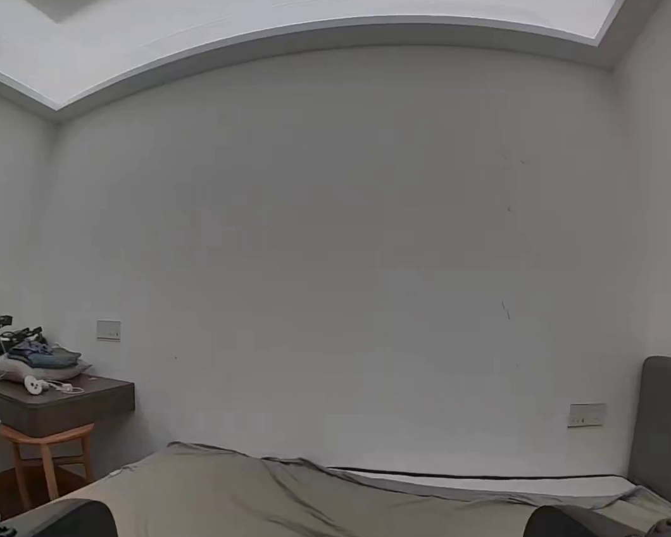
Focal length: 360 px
[request] Say which is more distant from the camera: the spot at column 385, row 79 or the spot at column 501, row 385.
[reply] the spot at column 385, row 79
[request] Let me know whether the spot at column 485, row 99 is farther from the camera than 0.7 metres.
[reply] yes
[request] What's the z-distance of the spot at column 254, row 33 from the camera? Round it.
[reply] 1.5 metres
[request] What's the as-the-crow-flies distance from the spot at column 254, row 33 to the spot at column 149, row 299? Round it.
[reply] 1.4 metres
